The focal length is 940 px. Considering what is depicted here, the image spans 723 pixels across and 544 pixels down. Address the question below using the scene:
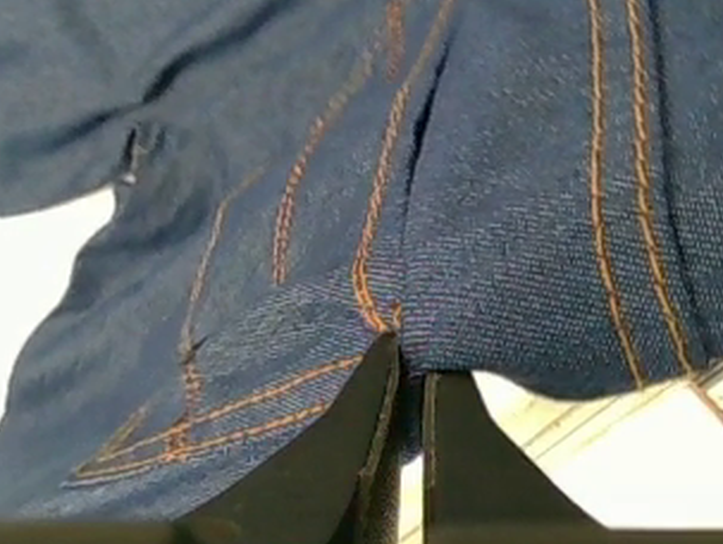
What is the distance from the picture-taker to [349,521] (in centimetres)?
7.9

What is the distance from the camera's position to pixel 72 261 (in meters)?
0.492

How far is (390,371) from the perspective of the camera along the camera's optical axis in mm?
126

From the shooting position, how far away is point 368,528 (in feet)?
0.254

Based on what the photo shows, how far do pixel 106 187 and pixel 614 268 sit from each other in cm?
37.2

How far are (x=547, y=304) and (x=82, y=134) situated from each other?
366 millimetres

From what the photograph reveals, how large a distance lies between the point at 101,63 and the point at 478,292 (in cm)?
33.6

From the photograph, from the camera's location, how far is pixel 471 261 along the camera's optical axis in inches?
5.18

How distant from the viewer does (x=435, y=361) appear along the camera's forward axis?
0.129 m

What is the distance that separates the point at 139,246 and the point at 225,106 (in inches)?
3.12

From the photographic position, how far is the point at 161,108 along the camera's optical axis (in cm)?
41.4

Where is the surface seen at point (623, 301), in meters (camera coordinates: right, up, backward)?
(0.035, -0.004, -0.121)

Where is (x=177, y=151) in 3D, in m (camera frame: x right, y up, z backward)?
(-0.077, 0.051, -0.406)

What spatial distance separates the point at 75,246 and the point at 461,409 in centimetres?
40.8

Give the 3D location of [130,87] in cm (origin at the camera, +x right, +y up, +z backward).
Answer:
(-9.9, 8.0, -41.3)

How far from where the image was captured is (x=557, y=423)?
37.5 cm

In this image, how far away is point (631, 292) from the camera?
0.396 ft
